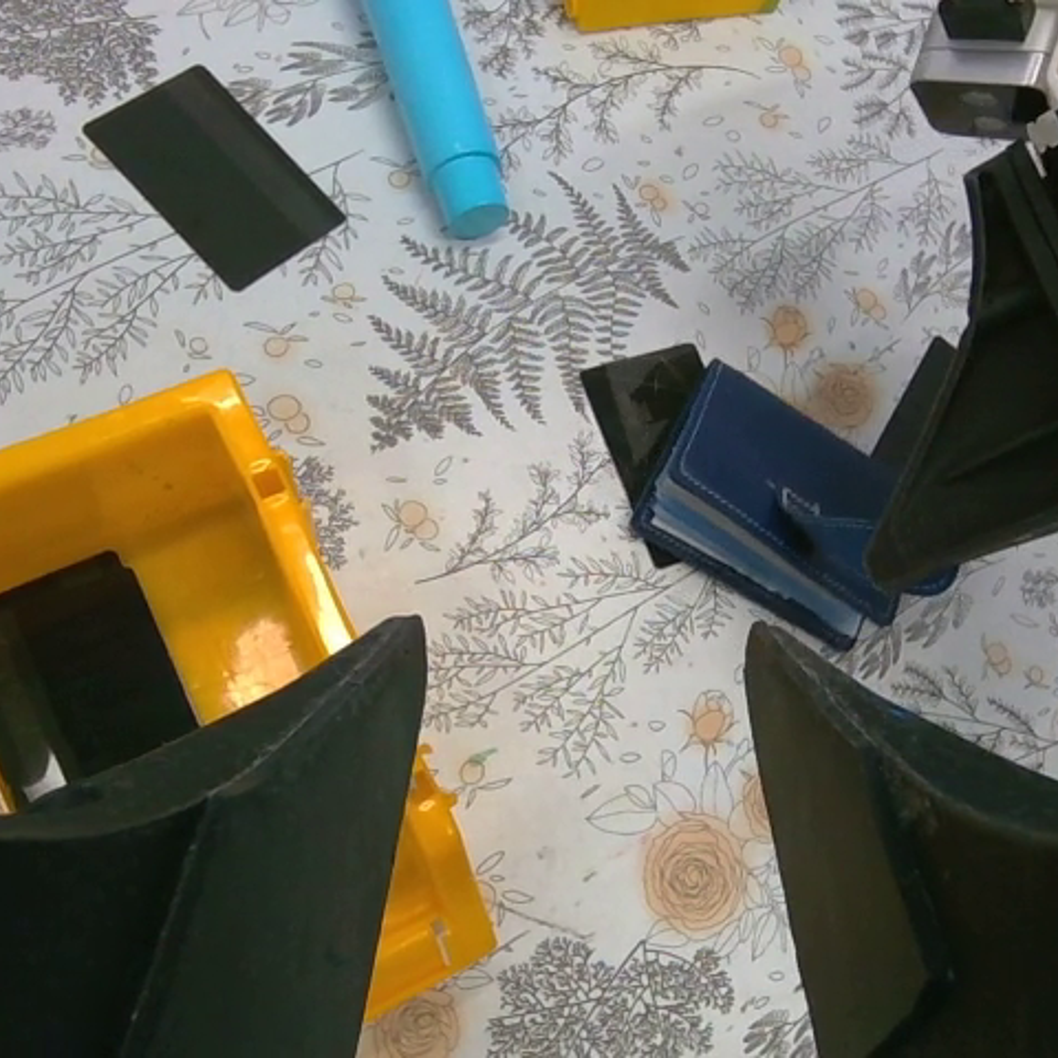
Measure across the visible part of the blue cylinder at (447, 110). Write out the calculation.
Real span: about 3.1 cm
Endpoints: (404, 125), (481, 99)
Span in the image = sqrt((481 - 404)^2 + (125 - 99)^2) = 81 px
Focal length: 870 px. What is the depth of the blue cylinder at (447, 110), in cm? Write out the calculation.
Distance from the camera = focal length * real span / span in the image = 870 * 3.1 / 81 = 33.3 cm
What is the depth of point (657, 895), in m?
0.303
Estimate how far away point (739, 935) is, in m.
0.307
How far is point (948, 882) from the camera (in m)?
0.066
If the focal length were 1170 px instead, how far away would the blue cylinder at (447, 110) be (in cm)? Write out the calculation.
Distance from the camera = focal length * real span / span in the image = 1170 * 3.1 / 81 = 44.8 cm
